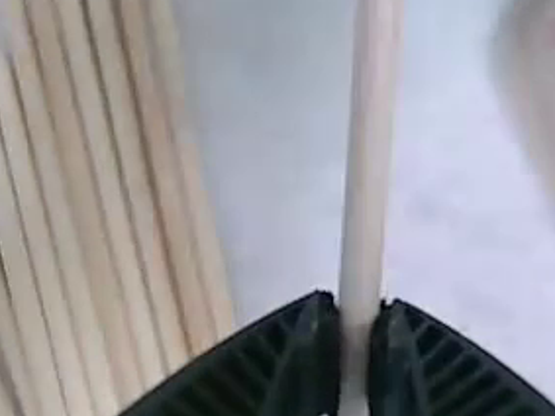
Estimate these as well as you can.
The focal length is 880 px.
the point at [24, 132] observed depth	21 centimetres
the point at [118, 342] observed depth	21 centimetres
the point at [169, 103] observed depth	21 centimetres
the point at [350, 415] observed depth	14 centimetres
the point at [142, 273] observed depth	21 centimetres
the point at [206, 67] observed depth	21 centimetres
